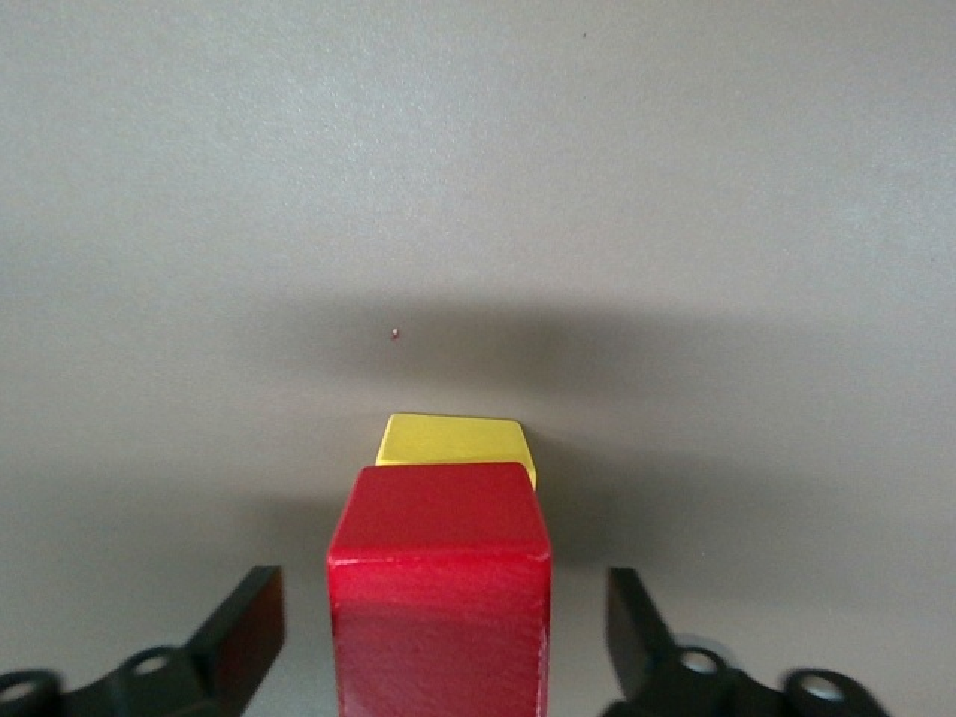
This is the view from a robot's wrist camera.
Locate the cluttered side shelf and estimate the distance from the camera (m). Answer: Not in the image.
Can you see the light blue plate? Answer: Nope.
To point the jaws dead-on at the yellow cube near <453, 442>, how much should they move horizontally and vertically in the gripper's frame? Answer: Right by 0.001 metres, then up by 0.034 metres.
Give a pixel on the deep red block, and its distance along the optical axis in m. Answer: <439, 598>, 0.122 metres
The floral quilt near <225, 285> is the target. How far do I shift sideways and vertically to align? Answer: No floral quilt in view.
